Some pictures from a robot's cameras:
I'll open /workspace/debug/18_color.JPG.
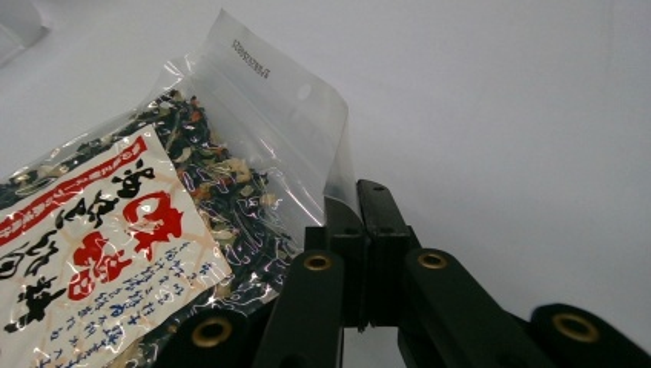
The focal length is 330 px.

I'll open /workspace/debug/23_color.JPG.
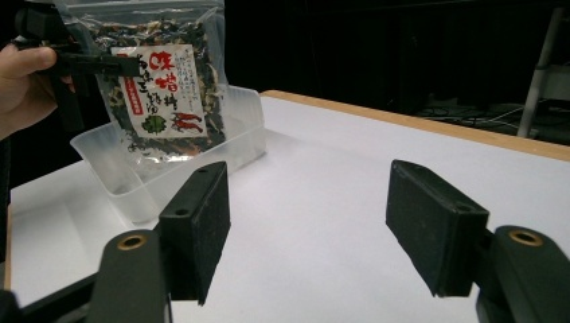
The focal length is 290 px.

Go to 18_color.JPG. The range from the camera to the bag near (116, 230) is 5 inches.
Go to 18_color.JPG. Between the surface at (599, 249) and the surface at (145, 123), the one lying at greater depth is the surface at (145, 123).
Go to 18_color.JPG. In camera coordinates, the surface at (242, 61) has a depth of 8 inches.
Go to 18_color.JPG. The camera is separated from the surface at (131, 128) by 7 inches.
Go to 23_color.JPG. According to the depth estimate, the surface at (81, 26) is 14 inches from the camera.
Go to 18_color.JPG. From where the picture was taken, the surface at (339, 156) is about 6 inches away.
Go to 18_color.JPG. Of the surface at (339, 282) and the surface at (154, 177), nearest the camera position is the surface at (339, 282).
